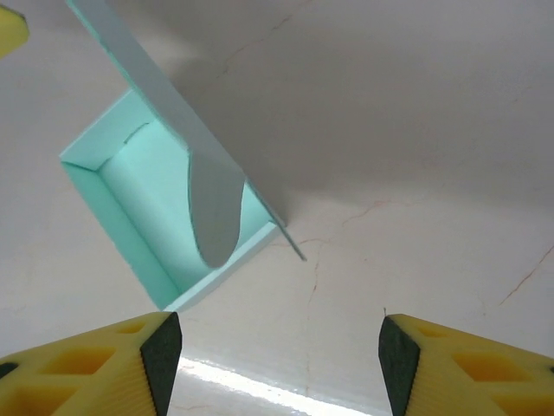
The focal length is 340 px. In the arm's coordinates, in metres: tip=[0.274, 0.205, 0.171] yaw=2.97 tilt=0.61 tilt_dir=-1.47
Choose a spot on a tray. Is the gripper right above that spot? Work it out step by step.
Tray: pixel (156, 208)
Going straight down, the gripper lands at: (319, 280)
Gap right in the image ≈ -0.135 m
Gap up in the image ≈ 0.056 m
Image right, in the arm's axes = (cos(yaw), sin(yaw)) = (cos(2.97), sin(2.97)) = (-0.985, 0.171)
Image up, in the arm's axes = (-sin(yaw), cos(yaw)) = (-0.171, -0.985)
Move = gap right × image right + gap up × image up = -0.135 × (-0.985, 0.171) + 0.056 × (-0.171, -0.985) = (0.123, -0.078) m
New position = tip + move = (0.274, 0.205) + (0.123, -0.078) = (0.397, 0.127) m
Length of the move = √(0.123² + (-0.078)²) = 0.146 m
Lined up (within 0.02 m)? 0.146 ≥ 0.02, so no
